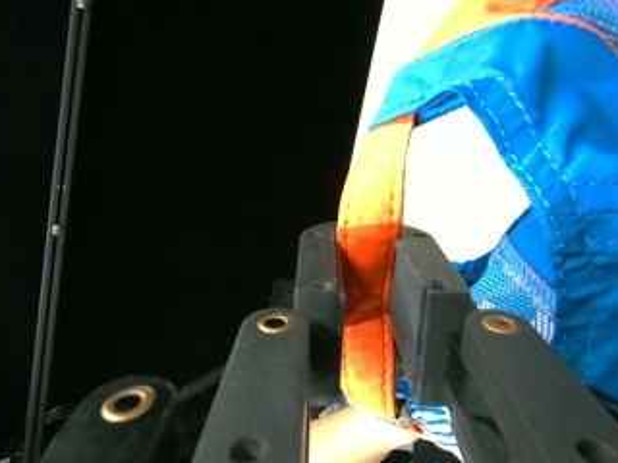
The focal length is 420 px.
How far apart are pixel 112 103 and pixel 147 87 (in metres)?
0.096

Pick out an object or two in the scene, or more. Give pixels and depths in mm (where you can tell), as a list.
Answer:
- blue mesh fabric [615,193]
- orange strap [375,193]: 105 mm

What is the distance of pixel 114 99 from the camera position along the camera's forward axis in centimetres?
108.4

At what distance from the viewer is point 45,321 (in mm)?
1123

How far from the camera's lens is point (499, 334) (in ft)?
0.223

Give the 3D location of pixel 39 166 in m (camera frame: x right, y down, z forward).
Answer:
(-0.659, -0.159, 1.047)

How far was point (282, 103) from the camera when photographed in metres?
1.271

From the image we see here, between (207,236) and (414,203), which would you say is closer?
(414,203)

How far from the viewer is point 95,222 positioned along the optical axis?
1138 mm

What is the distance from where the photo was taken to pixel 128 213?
116.9 cm

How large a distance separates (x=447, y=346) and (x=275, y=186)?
4.169ft

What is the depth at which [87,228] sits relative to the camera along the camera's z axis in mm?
1134

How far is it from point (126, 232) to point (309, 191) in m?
0.567

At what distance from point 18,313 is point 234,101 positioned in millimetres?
804

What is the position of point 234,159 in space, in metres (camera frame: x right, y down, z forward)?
(-0.219, -0.215, 1.255)

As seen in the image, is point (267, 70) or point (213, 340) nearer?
point (267, 70)

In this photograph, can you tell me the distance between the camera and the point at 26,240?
1072 millimetres

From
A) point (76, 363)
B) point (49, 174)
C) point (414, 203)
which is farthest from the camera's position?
point (76, 363)
